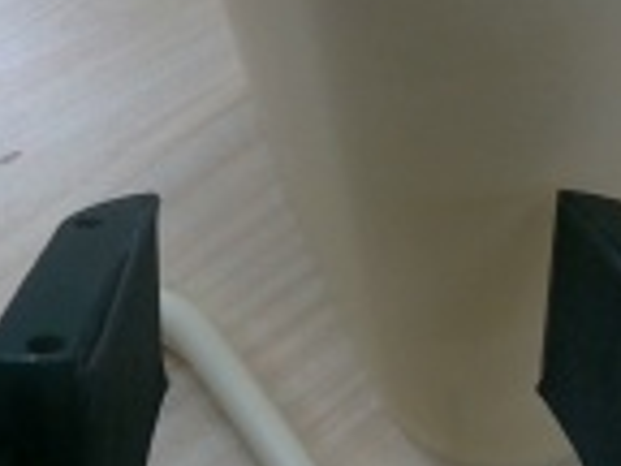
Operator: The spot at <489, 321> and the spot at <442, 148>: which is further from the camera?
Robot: The spot at <489, 321> is further.
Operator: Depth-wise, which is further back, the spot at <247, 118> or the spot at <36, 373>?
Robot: The spot at <247, 118> is the more distant one.
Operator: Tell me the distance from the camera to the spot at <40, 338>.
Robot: 0.08m, roughly.
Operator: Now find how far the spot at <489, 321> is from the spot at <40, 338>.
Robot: The distance is about 0.08m.
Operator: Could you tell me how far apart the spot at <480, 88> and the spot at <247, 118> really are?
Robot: approx 0.15m
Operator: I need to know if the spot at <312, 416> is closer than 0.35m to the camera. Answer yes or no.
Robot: yes
